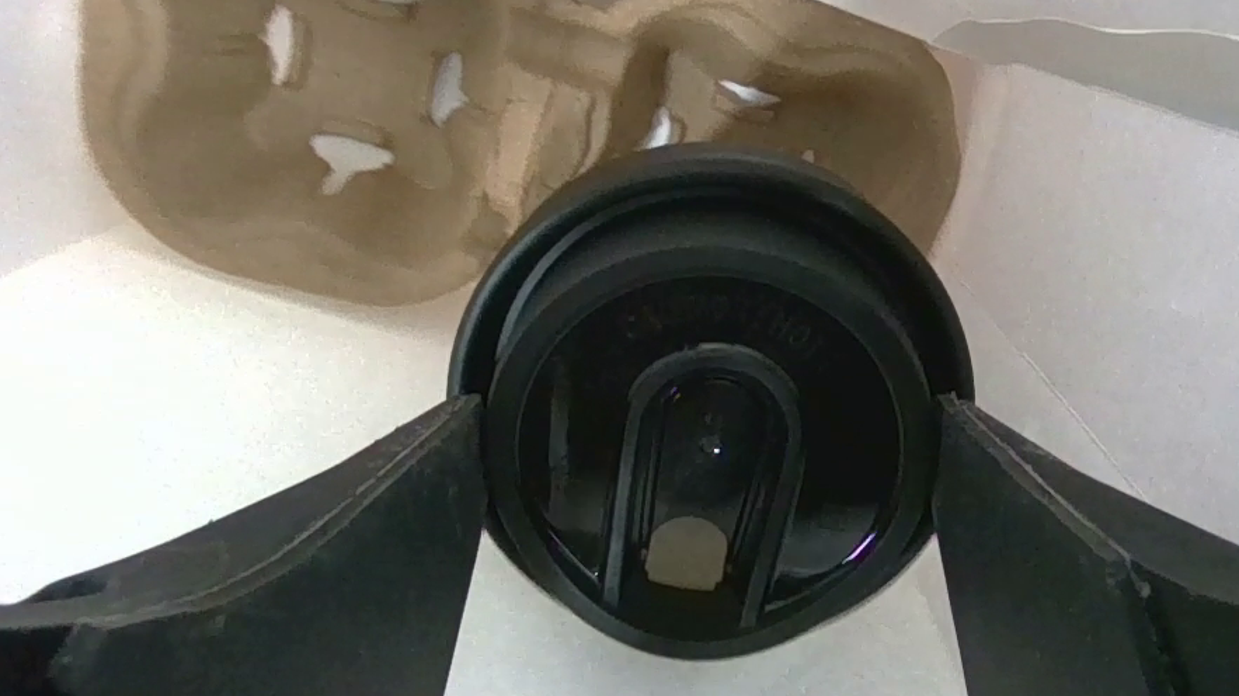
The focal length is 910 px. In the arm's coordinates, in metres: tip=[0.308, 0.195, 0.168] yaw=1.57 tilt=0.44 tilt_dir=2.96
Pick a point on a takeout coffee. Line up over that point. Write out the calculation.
Takeout coffee: pixel (706, 425)
Going straight down, the gripper lands at: (703, 420)
Offset right in the image: about 0.000 m
Offset up in the image: about 0.001 m
Image right, in the arm's axes = (cos(yaw), sin(yaw)) = (cos(1.57), sin(1.57)) = (0.001, 1.000)
Image up, in the arm's axes = (-sin(yaw), cos(yaw)) = (-1.000, 0.001)
Move = offset right * image right + offset up * image up = 0.000 * (0.001, 1.000) + 0.001 * (-1.000, 0.001) = (-0.001, 0.000) m
New position = tip + move = (0.308, 0.195) + (-0.001, 0.000) = (0.307, 0.195) m
Distance to move = sqrt((-0.001)^2 + 0.000^2) = 0.001 m
Already lined up (within 0.02 m)? 0.001 < 0.02, so yes
